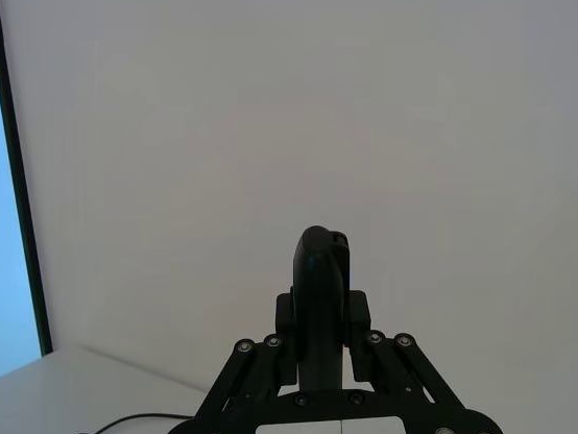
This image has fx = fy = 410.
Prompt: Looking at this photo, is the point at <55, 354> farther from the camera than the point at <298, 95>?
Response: yes

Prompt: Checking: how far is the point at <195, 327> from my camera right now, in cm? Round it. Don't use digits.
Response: sixty-five centimetres

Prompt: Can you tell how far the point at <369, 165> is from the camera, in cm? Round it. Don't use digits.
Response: forty-six centimetres

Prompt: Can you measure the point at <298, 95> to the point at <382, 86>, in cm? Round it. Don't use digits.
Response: ten centimetres

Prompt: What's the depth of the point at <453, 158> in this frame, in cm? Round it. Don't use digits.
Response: forty-two centimetres

